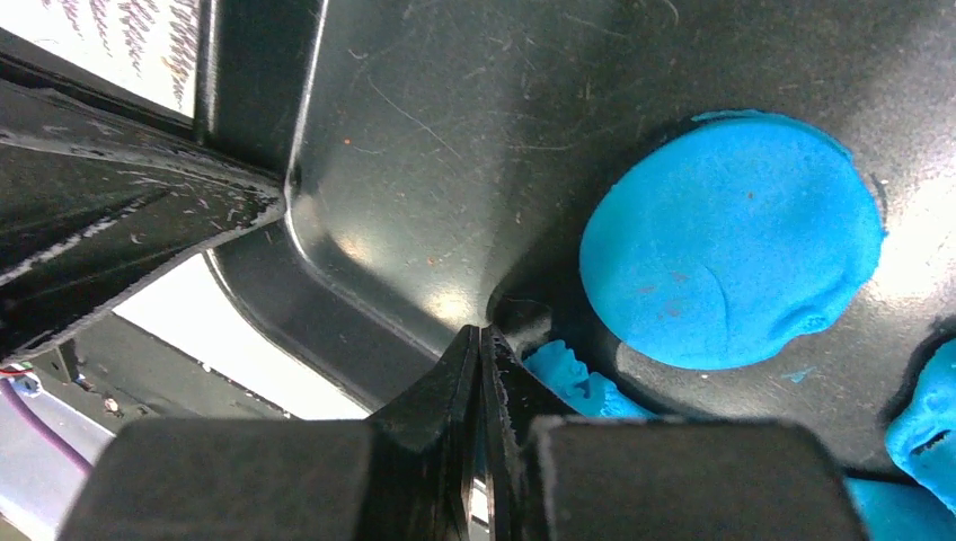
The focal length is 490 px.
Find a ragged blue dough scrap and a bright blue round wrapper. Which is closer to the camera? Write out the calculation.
Ragged blue dough scrap: at (575, 383), depth ≈ 13.9 cm
Bright blue round wrapper: at (734, 271), depth ≈ 11.2 cm
Depths: 11.2 < 13.9
Closer: bright blue round wrapper
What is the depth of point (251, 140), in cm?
14.0
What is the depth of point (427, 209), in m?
0.144
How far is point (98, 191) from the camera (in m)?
0.112
